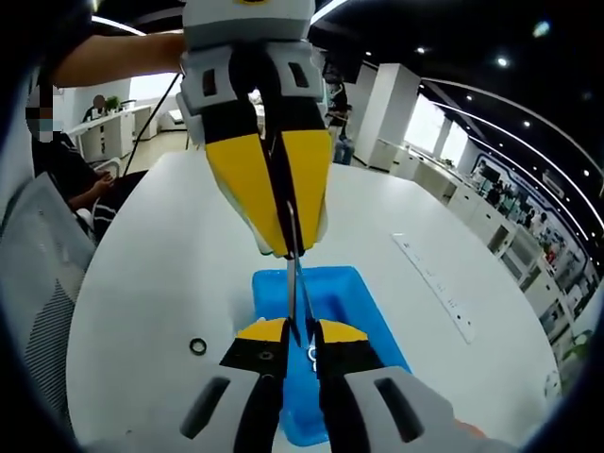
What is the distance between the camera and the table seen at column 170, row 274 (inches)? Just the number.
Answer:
8.3
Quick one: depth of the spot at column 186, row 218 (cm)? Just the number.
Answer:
30.2
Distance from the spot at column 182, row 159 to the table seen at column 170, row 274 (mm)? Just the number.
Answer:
435
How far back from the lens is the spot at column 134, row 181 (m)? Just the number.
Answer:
0.656
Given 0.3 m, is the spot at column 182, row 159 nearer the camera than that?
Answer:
nope
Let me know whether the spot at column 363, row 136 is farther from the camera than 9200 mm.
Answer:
nope
